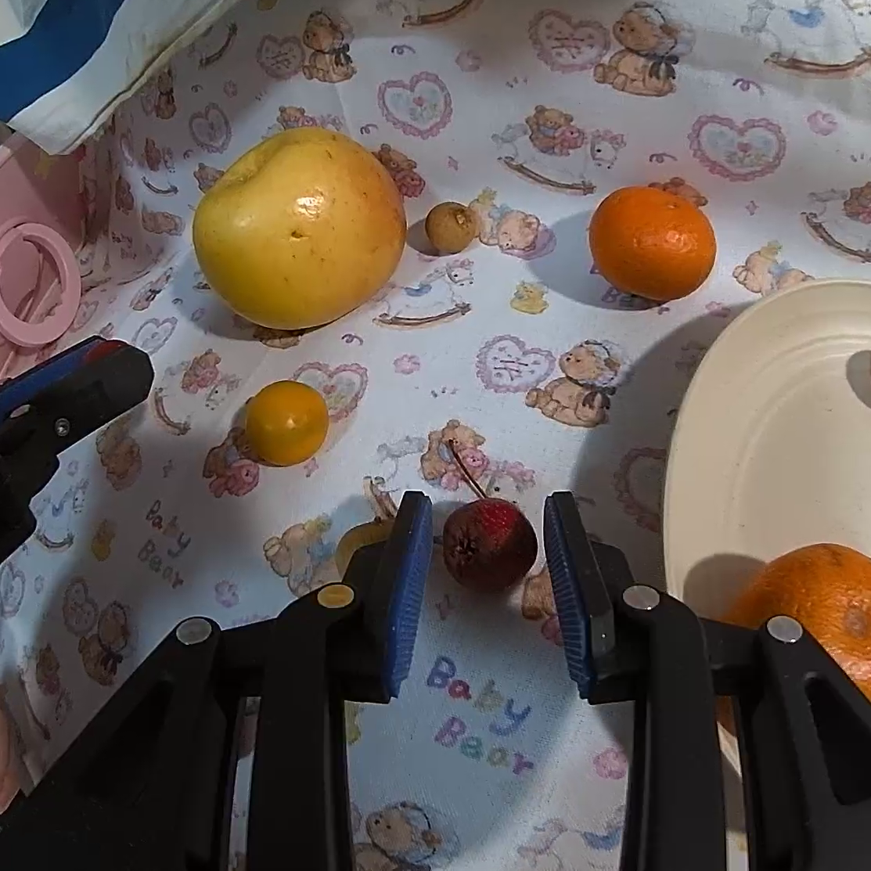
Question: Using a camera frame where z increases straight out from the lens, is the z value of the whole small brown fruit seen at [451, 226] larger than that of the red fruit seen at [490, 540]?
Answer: yes

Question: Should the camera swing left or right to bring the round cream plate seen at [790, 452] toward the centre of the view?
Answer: right

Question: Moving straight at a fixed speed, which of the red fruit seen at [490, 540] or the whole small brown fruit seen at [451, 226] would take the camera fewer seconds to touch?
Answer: the red fruit

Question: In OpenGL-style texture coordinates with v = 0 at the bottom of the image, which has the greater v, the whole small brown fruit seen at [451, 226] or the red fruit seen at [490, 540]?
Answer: the whole small brown fruit

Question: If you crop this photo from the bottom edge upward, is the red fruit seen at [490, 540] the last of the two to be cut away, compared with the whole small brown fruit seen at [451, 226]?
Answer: no

